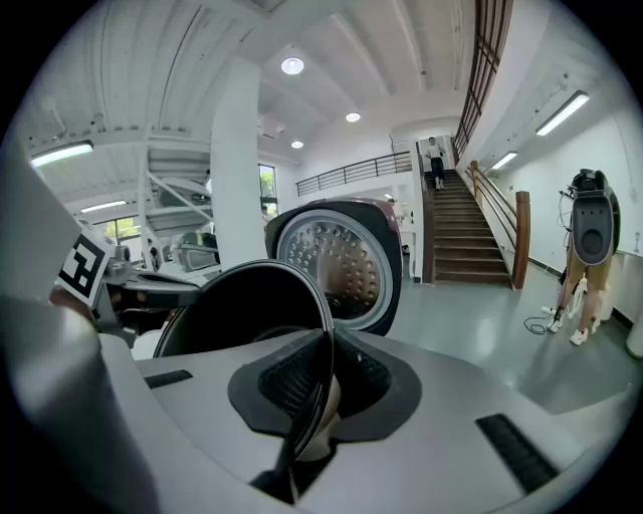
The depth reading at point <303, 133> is 18 feet.
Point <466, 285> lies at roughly 6 feet from the camera.
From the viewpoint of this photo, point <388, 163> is 16 feet away.
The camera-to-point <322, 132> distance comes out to 18 feet.
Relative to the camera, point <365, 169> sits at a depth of 18 feet.
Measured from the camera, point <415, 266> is 7 feet away.
